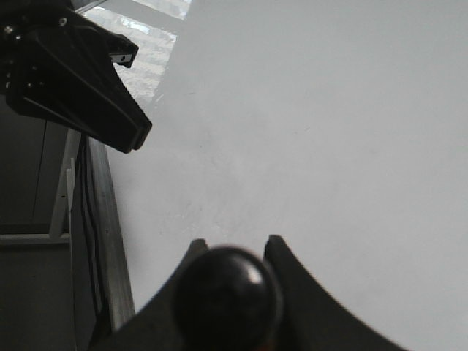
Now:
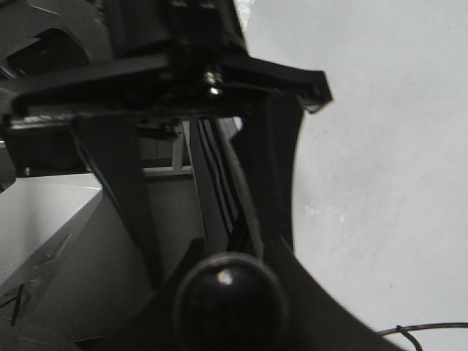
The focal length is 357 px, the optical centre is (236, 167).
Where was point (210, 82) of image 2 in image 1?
moved
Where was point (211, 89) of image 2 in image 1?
moved
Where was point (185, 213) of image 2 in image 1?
[59, 287]
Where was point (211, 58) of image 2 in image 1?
moved
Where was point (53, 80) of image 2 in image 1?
moved
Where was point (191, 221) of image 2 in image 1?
[65, 297]
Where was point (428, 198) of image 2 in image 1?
hidden
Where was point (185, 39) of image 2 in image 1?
moved
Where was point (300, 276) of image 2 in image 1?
on the gripper
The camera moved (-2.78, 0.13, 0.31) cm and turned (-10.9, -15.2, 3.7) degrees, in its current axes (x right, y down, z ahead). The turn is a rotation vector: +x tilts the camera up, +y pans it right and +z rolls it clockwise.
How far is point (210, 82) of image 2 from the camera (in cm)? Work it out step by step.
In image 1: it moved, so can't triangulate
Estimated depth ~ 16.1 cm
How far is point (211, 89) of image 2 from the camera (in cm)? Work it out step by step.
In image 1: it moved, so can't triangulate
Estimated depth ~ 16.5 cm
